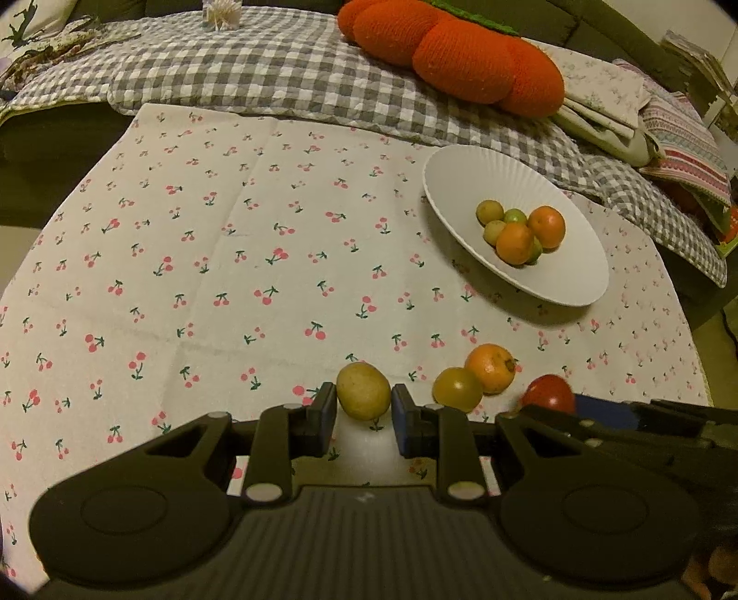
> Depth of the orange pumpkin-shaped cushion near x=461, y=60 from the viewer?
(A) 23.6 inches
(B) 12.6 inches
(B)
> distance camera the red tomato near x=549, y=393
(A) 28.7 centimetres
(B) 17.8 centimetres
(B)
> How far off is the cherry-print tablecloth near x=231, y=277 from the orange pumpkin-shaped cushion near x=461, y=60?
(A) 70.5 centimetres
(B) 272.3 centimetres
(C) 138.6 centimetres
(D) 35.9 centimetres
(D)
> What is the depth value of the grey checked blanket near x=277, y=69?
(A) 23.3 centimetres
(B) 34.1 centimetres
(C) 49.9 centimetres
(B)
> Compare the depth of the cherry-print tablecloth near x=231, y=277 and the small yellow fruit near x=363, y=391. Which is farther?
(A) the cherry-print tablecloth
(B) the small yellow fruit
(A)
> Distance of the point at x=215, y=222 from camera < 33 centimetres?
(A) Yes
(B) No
(A)
